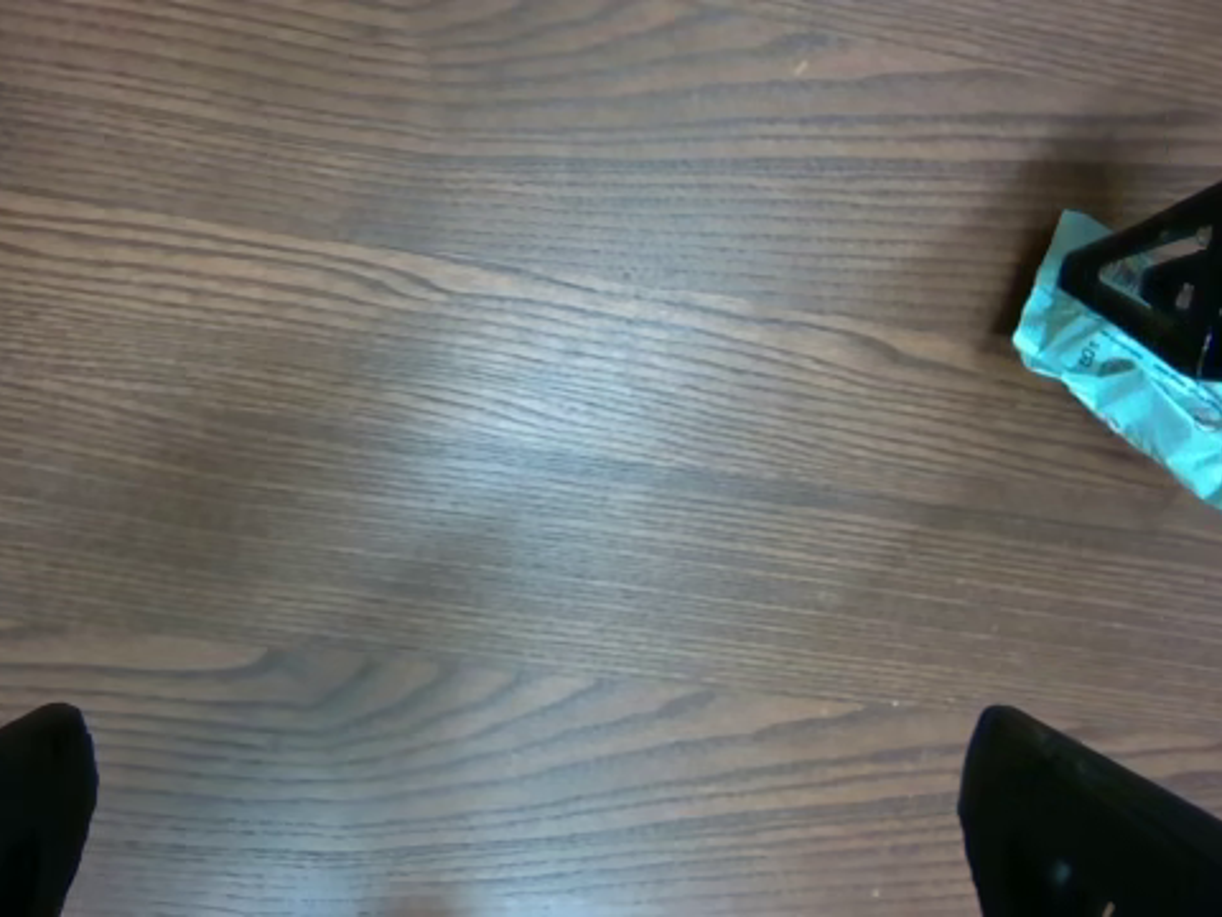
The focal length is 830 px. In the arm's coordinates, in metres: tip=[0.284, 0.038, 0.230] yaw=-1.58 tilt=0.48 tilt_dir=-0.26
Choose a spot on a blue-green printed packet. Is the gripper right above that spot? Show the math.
Blue-green printed packet: at (1205, 424)
Where the gripper would land: (435, 549)
Gap right in the picture ≈ 0.304 m
Gap up in the picture ≈ 0.054 m
Picture right, in the arm's axes = (cos(yaw), sin(yaw)) = (cos(-1.58), sin(-1.58)) = (-0.009, -1.000)
Picture up, in the arm's axes = (-sin(yaw), cos(yaw)) = (1.000, -0.009)
Move = gap right * picture right + gap up * picture up = 0.304 * (-0.009, -1.000) + 0.054 * (1.000, -0.009) = (0.051, -0.304) m
Target = tip + move = (0.284, 0.038) + (0.051, -0.304) = (0.335, -0.266) m
Length of the move = sqrt(0.051^2 + (-0.304)^2) = 0.308 m
Lined up (within 0.02 m)? 0.308 >= 0.02, so no
